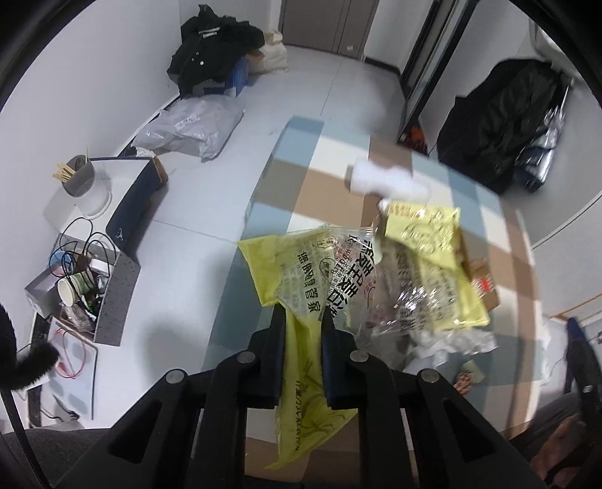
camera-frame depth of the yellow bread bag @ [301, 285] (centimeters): 11.2
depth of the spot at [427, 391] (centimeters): 5.7
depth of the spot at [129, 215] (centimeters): 46.2
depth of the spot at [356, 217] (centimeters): 21.5
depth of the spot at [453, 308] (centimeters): 15.1
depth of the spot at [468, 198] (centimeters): 26.3
